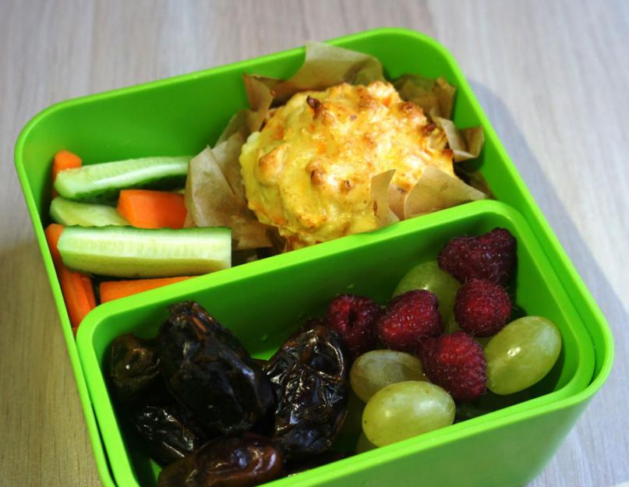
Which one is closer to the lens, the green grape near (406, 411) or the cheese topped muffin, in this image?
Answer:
green grape
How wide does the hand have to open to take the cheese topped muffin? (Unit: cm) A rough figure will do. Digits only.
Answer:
6
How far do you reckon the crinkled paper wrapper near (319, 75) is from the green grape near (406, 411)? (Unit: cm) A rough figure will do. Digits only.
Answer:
13
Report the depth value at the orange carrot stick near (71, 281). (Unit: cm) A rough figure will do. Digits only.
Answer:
39
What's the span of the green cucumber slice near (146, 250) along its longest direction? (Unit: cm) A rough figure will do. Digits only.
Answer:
5
